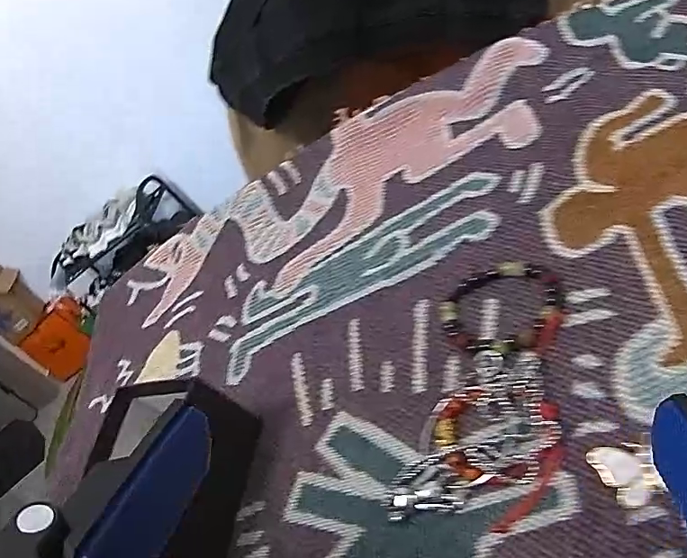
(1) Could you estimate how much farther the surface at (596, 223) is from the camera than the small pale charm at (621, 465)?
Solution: Approximately 8.9 cm.
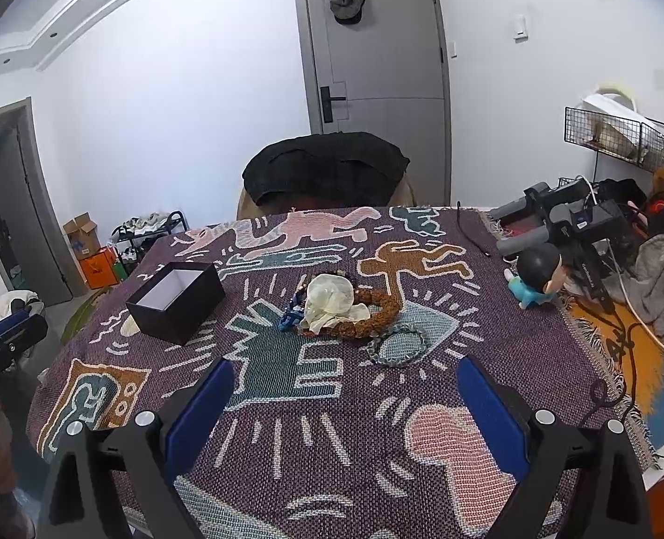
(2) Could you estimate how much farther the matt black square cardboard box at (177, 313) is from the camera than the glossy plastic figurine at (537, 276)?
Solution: Approximately 5.3 cm.
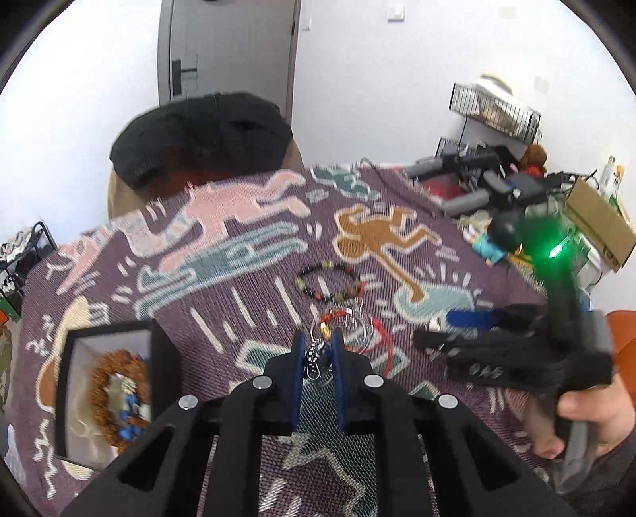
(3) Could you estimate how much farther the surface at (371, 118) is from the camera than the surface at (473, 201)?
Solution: Approximately 61.0 cm.
